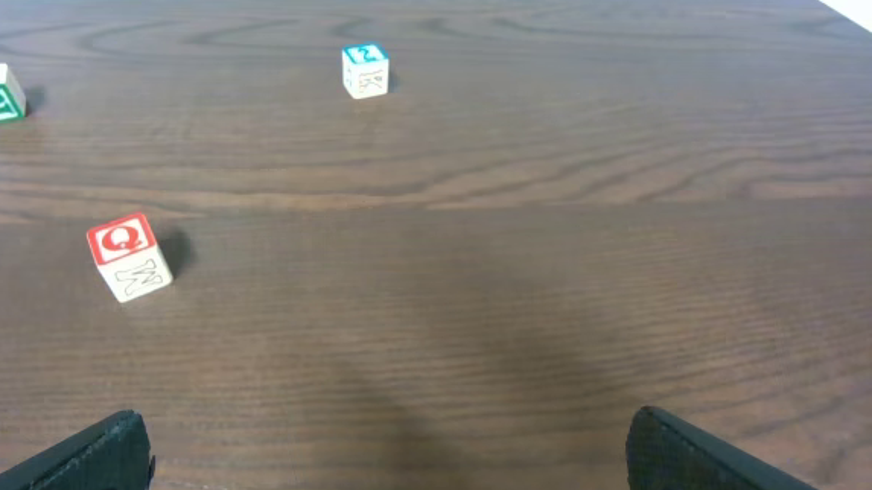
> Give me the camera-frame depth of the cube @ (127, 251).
9.9 in from the camera.
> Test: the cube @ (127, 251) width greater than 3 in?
No.
